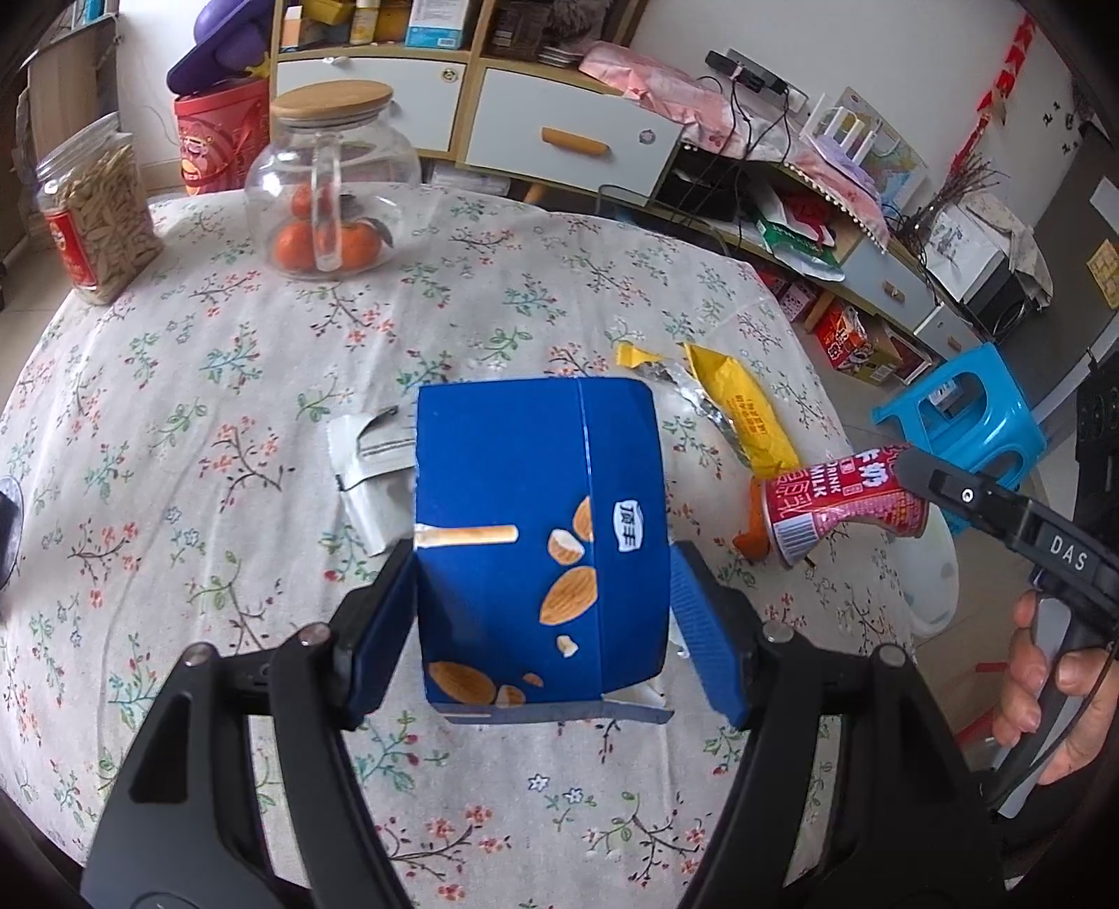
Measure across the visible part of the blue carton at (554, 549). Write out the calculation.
True size ~ 6.7 cm
Edge pixels: (415, 551), (668, 549)
Size in the image = sqrt((668 - 415)**2 + (551 - 549)**2) = 253 px
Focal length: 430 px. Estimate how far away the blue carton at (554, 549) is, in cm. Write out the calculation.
Depth = focal length * true size / size in the image = 430 * 6.7 / 253 = 11.4 cm
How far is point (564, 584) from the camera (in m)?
0.103
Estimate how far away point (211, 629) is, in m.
0.136
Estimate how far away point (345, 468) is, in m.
0.187
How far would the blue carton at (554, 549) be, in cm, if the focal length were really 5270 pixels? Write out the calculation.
Depth = focal length * true size / size in the image = 5270 * 6.7 / 253 = 139.6 cm
